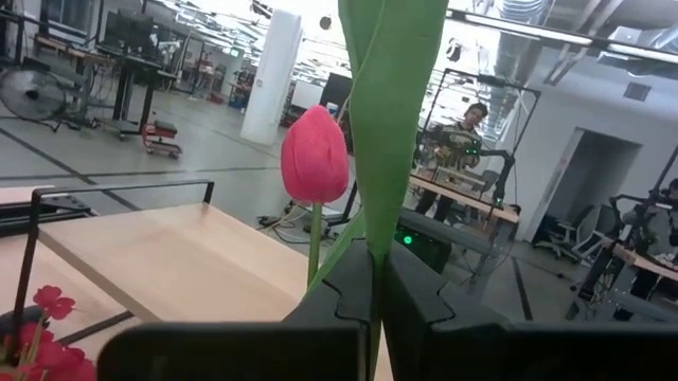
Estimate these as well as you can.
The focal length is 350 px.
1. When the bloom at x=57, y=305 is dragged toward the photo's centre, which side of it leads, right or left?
Right
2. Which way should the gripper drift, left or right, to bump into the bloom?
Left
